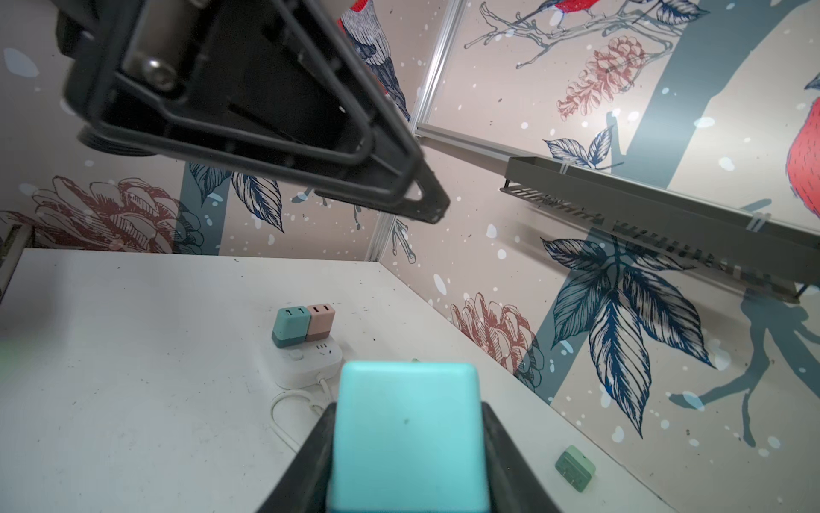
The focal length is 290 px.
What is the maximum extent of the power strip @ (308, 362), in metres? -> 0.090 m
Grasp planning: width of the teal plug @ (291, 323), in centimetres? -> 4.6 cm
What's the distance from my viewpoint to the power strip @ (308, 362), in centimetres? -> 39.6 cm
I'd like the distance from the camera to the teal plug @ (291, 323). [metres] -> 0.395 m
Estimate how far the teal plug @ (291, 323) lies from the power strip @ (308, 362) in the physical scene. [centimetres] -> 5.5 cm
